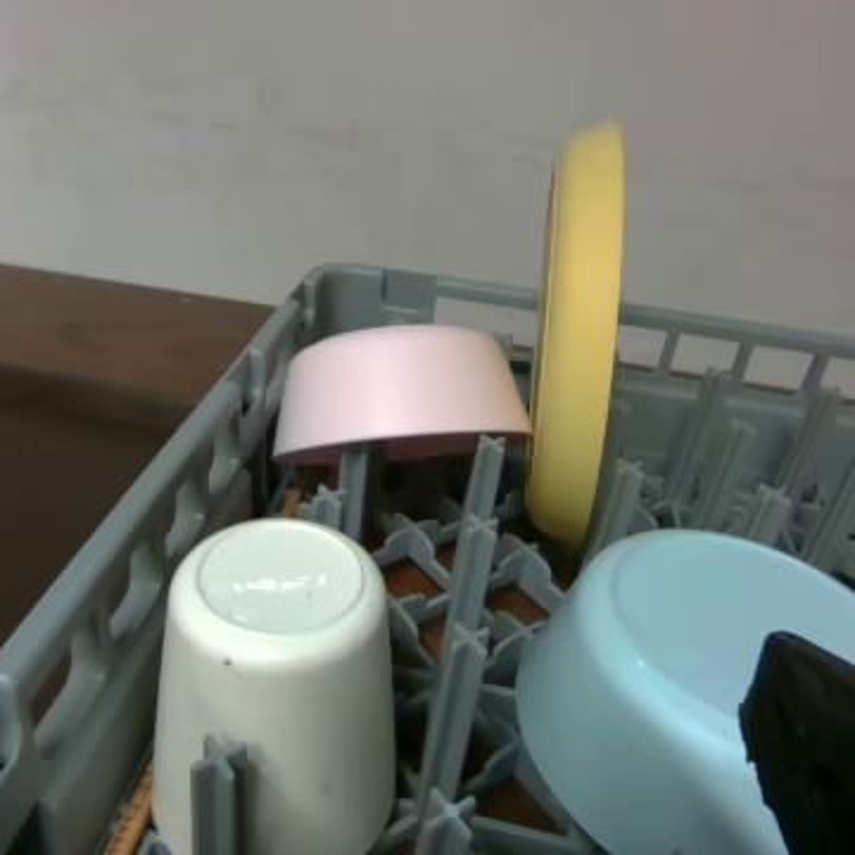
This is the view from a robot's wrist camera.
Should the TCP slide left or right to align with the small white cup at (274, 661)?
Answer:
The small white cup at (274, 661)? left.
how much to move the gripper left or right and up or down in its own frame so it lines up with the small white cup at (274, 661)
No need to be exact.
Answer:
Shift 2 centimeters left and 6 centimeters down.
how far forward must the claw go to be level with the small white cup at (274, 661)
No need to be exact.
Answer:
Approx. 7 centimeters.
